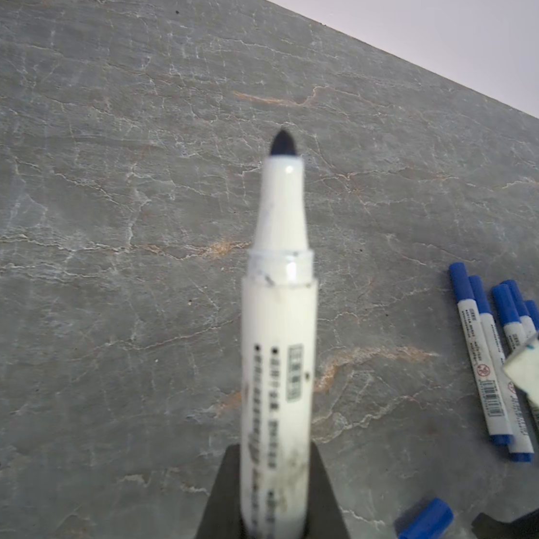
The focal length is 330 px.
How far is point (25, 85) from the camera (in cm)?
25.1
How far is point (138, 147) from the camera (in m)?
0.256
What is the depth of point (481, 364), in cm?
25.0
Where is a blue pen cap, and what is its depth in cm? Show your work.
Location: (457, 269)
Endpoints: (455, 263), (465, 299)
Size in pixels = √((465 − 455)² + (299 − 263)²) = 37 px
True size ≈ 3.1 cm
Distance from the camera = focal length × true size / size in pixels = 330 × 3.1 / 37 = 27.6 cm
